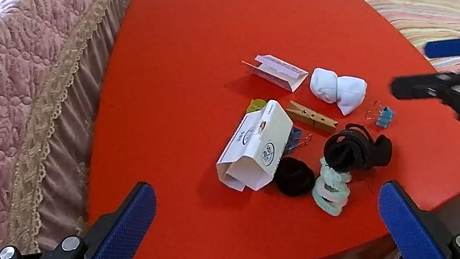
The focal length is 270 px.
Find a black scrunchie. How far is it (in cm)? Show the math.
Location: (293, 176)
Opposite edges: (288, 196), (301, 160)
Size in the image = sqrt((301 - 288)**2 + (196 - 160)**2) = 38 px
Real size ~ 3.5 cm
Distance from the camera = focal length * real size / size in the image = 270 * 3.5 / 38 = 24.9 cm
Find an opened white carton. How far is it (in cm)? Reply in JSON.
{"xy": [254, 146], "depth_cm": 20.7}
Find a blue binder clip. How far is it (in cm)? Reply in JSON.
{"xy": [384, 116], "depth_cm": 29.8}
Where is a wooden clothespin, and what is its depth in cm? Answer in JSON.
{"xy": [311, 116], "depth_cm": 29.7}
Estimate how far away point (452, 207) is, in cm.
52.4
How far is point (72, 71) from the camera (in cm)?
29.6
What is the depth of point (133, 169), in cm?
24.5
